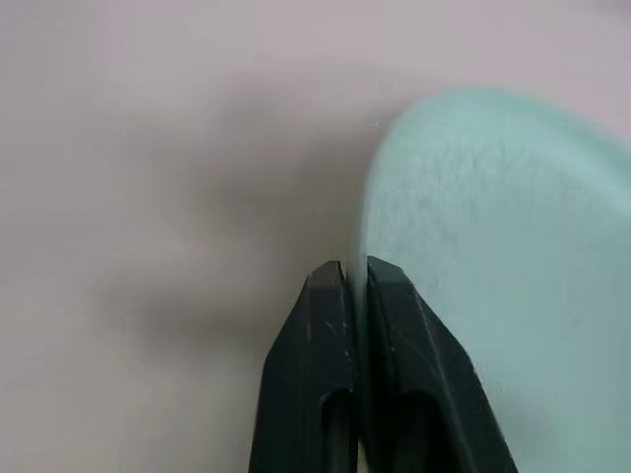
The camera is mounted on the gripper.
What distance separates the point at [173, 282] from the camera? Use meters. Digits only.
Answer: 0.119
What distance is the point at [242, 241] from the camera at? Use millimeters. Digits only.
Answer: 131
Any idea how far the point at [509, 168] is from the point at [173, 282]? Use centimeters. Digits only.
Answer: 13.4
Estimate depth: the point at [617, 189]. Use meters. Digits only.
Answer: 0.177
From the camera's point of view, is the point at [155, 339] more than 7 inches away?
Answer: no
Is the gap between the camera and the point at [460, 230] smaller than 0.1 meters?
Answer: no
